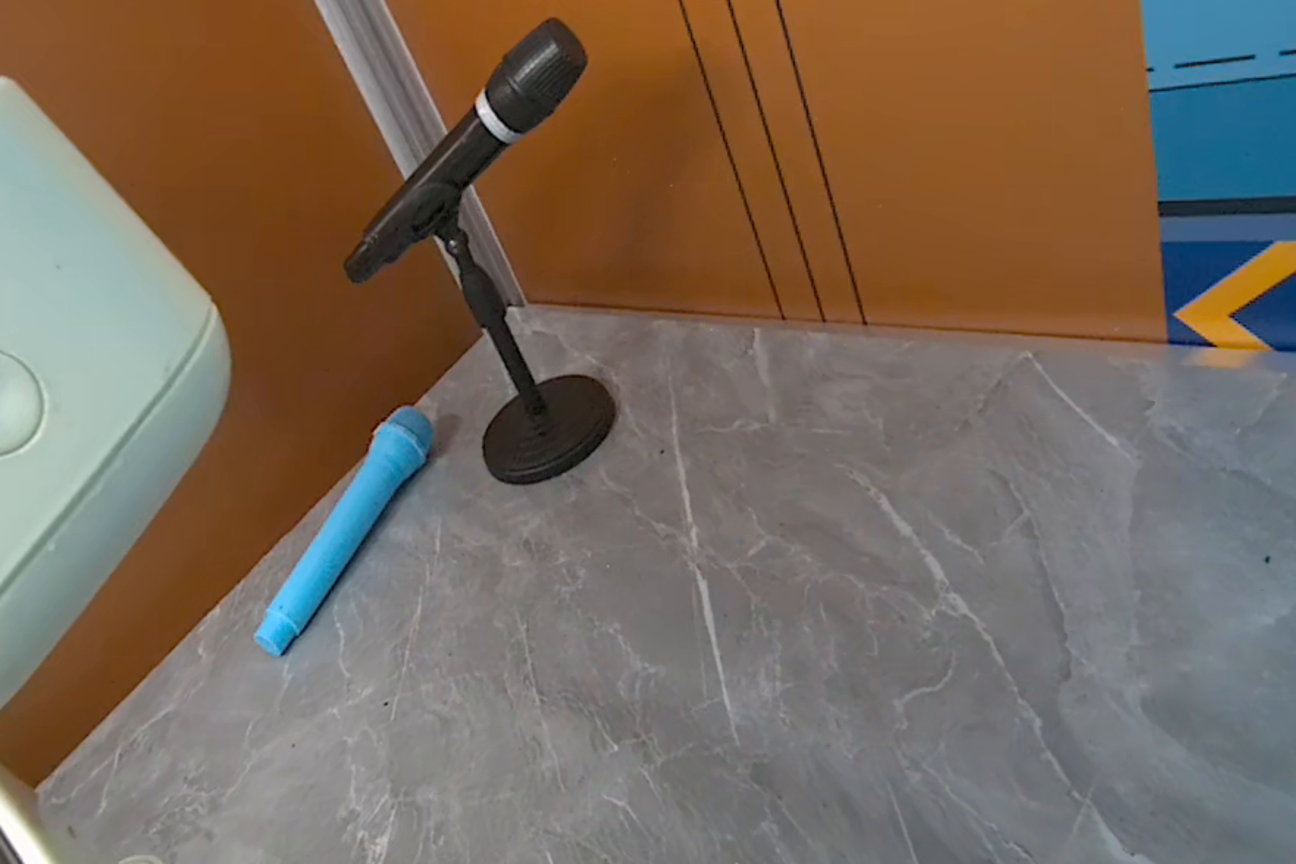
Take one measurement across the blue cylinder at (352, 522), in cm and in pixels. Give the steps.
True size ≈ 23.0 cm
Endpoints: (271, 654), (421, 413)
Size in pixels = √((421 - 271)² + (654 - 413)²) = 284 px
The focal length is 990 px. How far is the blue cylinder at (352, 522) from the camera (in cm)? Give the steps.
Distance from the camera = focal length · true size / size in pixels = 990 · 23.0 / 284 = 80.2 cm
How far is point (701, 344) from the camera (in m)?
0.83
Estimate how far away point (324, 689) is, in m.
0.72
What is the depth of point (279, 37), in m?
0.88
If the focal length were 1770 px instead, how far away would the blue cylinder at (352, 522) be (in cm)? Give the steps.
Distance from the camera = focal length · true size / size in pixels = 1770 · 23.0 / 284 = 143.3 cm
